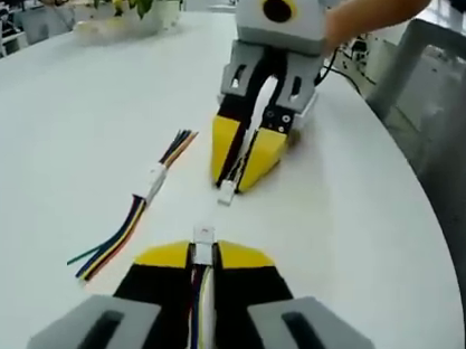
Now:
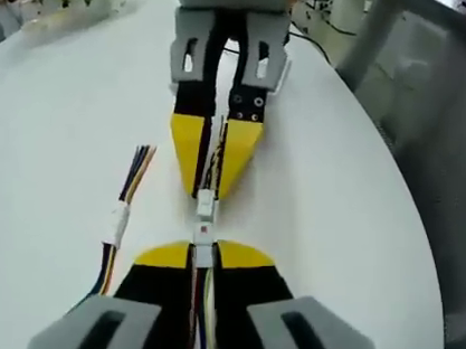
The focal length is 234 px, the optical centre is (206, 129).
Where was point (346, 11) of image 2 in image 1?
[381, 62]
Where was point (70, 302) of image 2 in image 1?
[80, 250]
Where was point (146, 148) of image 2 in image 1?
[188, 132]
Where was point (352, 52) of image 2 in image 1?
[381, 86]
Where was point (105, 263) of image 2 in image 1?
[131, 216]
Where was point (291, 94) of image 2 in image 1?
[323, 112]
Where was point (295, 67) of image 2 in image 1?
[329, 94]
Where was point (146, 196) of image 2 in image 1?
[184, 168]
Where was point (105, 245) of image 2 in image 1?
[136, 198]
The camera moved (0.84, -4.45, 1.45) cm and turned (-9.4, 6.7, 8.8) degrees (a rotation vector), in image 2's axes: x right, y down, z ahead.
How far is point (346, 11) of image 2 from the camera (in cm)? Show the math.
In image 1: (381, 62)
Lens distortion: too large to triangulate
Estimated depth ~ 292.5 cm
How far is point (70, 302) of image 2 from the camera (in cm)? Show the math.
In image 1: (80, 250)
Lens distortion: too large to triangulate
Estimated depth ~ 9.9 cm
